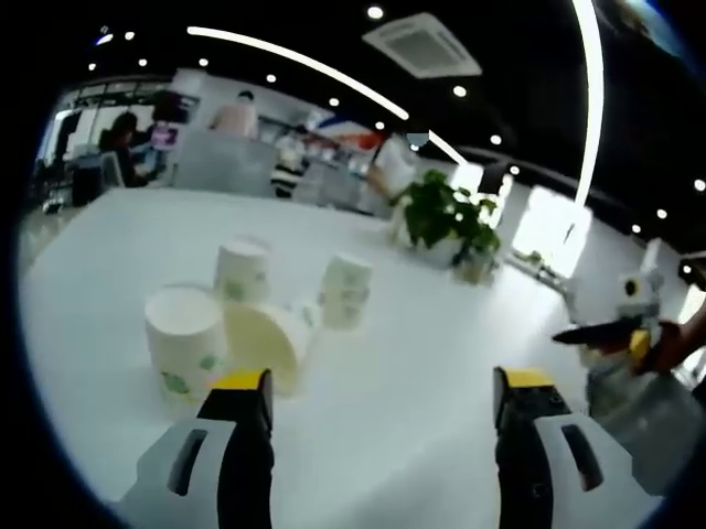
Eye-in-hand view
- depth check: the white table @ x=441, y=364 beyond the potted green plant @ x=447, y=215? True or false?
- False.
- depth check: the spot at x=405, y=259 beyond the spot at x=339, y=277? True or false?
- True.
- depth check: the spot at x=501, y=302 beyond the spot at x=299, y=342? True or false?
- True.
- depth check: the spot at x=556, y=216 beyond the spot at x=569, y=230? True or false?
- True.
- Camera distance of the spot at x=344, y=227? I need it in mm.
- 829 mm.
- Estimate, in the real 3D scene, the distance from the white table @ x=441, y=364 to the potted green plant @ x=447, y=215. I need it in mm.
- 509 mm.
